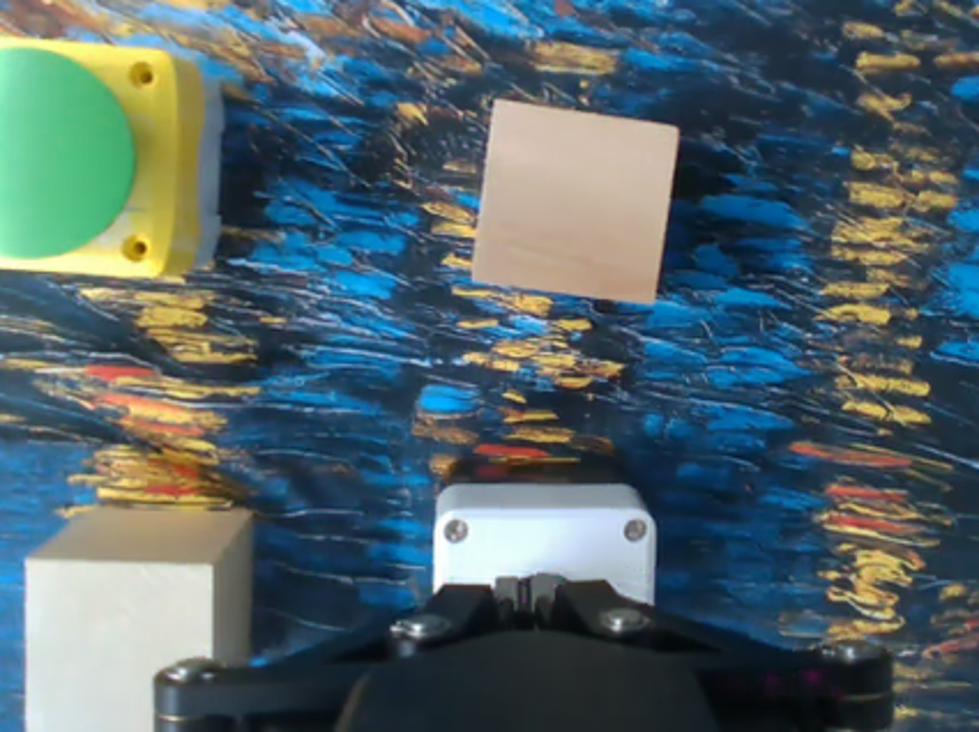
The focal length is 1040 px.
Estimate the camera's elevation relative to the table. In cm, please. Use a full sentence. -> The camera is 38.9 cm above the table.
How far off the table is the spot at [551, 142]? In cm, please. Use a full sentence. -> Relative to the table, the height of the spot at [551, 142] is 5.8 cm.
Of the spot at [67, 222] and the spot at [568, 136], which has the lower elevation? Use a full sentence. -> The one that's lower is the spot at [568, 136].
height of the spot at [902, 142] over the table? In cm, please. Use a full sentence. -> Relative to the table, the height of the spot at [902, 142] is 0.0 cm.
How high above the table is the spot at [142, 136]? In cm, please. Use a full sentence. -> Measured up from the table, the spot at [142, 136] is at 6.5 cm.
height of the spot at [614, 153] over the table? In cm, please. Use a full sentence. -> Relative to the table, the height of the spot at [614, 153] is 5.8 cm.
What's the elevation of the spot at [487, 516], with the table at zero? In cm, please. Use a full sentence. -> The spot at [487, 516] is 6.6 cm above the table.
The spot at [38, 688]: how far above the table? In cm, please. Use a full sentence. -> Relative to the table, the height of the spot at [38, 688] is 5.7 cm.
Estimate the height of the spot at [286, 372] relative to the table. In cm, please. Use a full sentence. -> Relative to the table, the height of the spot at [286, 372] is 0.0 cm.
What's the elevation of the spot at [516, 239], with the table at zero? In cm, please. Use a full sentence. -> The spot at [516, 239] is 5.7 cm above the table.
